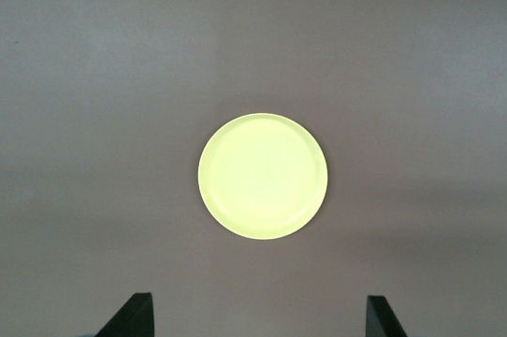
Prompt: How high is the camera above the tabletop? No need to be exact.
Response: 0.52 metres

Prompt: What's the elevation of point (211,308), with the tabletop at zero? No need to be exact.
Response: 0.00 metres

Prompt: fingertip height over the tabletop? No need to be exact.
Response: 0.37 metres

